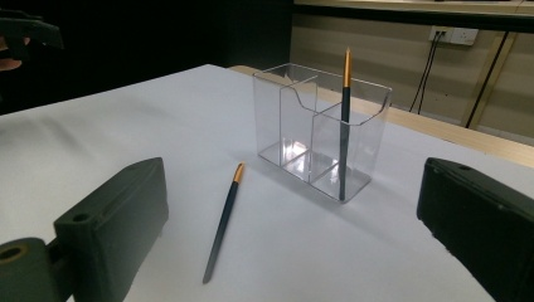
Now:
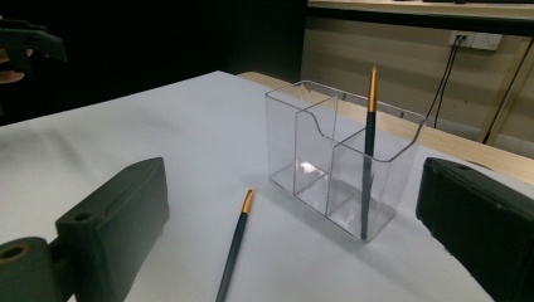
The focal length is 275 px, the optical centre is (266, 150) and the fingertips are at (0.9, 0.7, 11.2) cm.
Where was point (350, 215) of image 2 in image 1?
[330, 182]
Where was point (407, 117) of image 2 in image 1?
[378, 93]
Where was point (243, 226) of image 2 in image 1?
[235, 193]
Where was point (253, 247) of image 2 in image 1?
[244, 210]
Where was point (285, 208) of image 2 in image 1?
[272, 178]
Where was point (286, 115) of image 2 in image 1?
[271, 91]
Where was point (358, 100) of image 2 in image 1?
[336, 80]
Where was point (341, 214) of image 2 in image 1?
[323, 181]
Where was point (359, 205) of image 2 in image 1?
[337, 170]
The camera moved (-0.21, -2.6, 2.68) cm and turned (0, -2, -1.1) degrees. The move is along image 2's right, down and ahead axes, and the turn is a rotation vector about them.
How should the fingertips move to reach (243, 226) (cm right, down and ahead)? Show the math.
Match in image 1: (235, 193)
Lens distortion: small
Corrected for the turn = (235, 193) rotated by (0, 2, 1.1) degrees = (244, 192)
Shift in y = 192 - 226 = -34 px
Pixels from centre = 192 - 150 = 42 px
Depth = (focal length * move down - pixels from centre * move ahead) / shift = (275 * (-2.6) - 42 * 2.68) / (-34) = (-715 - 112.56) / (-34) = -827.56 / (-34) = 24.3 cm
Right of the camera = (x - centre x) * depth / focal length = (243 - 266) * 24.3 / 275 = -2.0 cm
Down from the camera = (y - centre y) * depth / focal length = (226 - 150) * 24.3 / 275 = 6.7 cm
Offset = (right, down, depth) - fingertips = (-2.0, 6.7, 24.3) - (0.9, 0.7, 11.2) = (-2.9, 6.0, 13.1) cm
Would the fingertips close on that exact spot? no
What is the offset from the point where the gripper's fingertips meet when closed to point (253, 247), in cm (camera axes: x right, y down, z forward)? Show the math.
Match in image 1: (244, 210)
Lens distortion: small
Corrected for the turn = (244, 210) rotated by (0, 2, 1.1) degrees = (252, 210)
Shift in y = 210 - 247 = -37 px
Pixels from centre = 210 - 150 = 60 px
Depth = (focal length * move down - pixels from centre * move ahead) / shift = (275 * (-2.6) - 60 * 2.68) / (-37) = (-715 - 160.8) / (-37) = -875.8 / (-37) = 23.7 cm
Right of the camera = (x - centre x) * depth / focal length = (253 - 266) * 23.7 / 275 = -1.1 cm
Down from the camera = (y - centre y) * depth / focal length = (247 - 150) * 23.7 / 275 = 8.4 cm
Offset = (right, down, depth) - fingertips = (-1.1, 8.4, 23.7) - (0.9, 0.7, 11.2) = (-2.0, 7.7, 12.5) cm
Would the fingertips close on that exact spot? no
